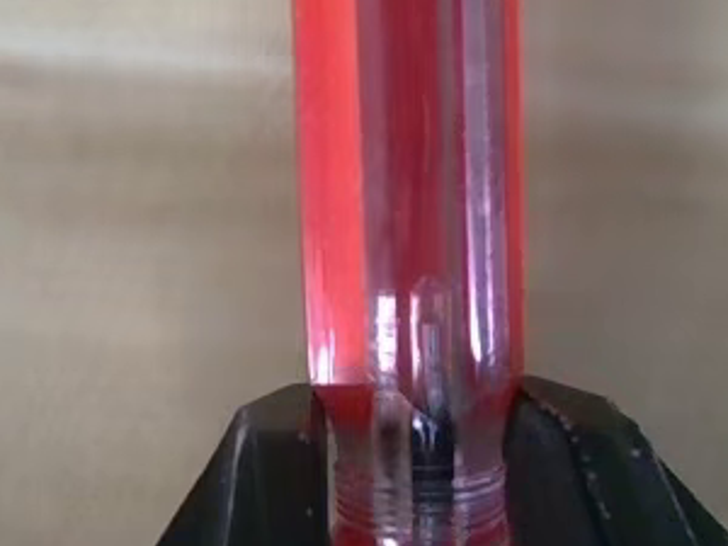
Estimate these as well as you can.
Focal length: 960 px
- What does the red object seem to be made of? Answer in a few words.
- Shiny, translucent plastic
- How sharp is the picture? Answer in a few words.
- Somewhat blurry and soft
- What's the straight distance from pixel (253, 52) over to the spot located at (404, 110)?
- About 0.029 meters.
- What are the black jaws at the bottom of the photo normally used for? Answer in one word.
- Gripping
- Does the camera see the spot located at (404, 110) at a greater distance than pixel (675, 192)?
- no
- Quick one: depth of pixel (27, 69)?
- Depth: 0.116 meters.
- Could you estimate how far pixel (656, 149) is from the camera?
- Around 0.118 meters.
